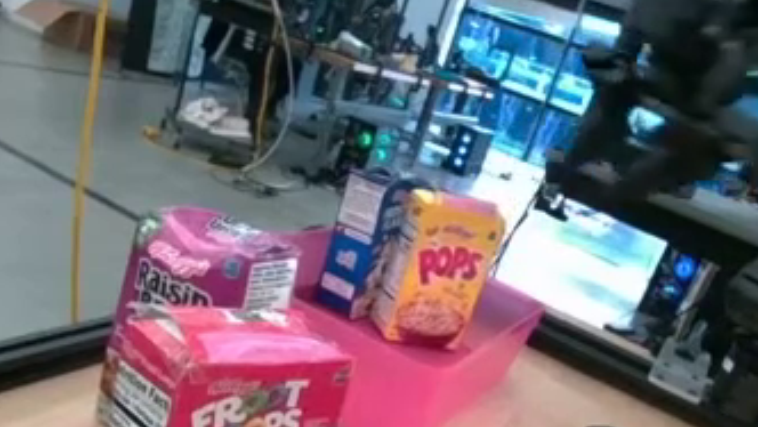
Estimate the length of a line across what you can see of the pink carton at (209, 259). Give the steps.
Physical size: about 8.2 cm
Opposite edges: (127, 266), (298, 252)
Size in pixels = sqrt((298 - 127)^2 + (266 - 252)^2) = 172 px
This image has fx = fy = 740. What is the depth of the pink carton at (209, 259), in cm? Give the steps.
Depth = focal length * physical size / size in pixels = 740 * 8.2 / 172 = 35.3 cm
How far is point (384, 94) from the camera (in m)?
4.843
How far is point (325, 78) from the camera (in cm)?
479.3
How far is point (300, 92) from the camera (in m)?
4.754
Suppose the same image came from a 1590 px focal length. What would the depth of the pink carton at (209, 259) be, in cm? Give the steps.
Depth = focal length * physical size / size in pixels = 1590 * 8.2 / 172 = 75.8 cm
